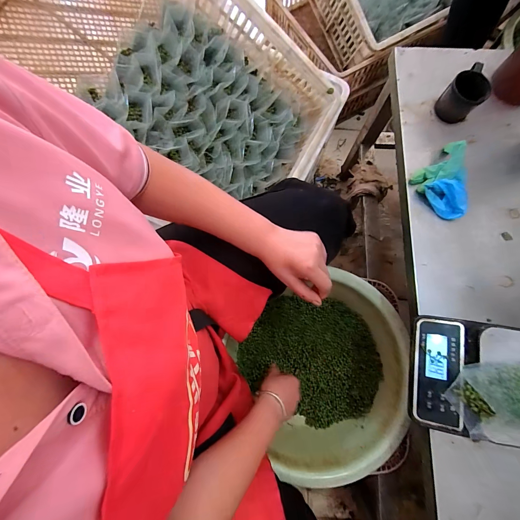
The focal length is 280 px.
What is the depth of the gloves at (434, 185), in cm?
46.2
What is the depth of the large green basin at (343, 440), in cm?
58.1
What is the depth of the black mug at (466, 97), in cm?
48.3
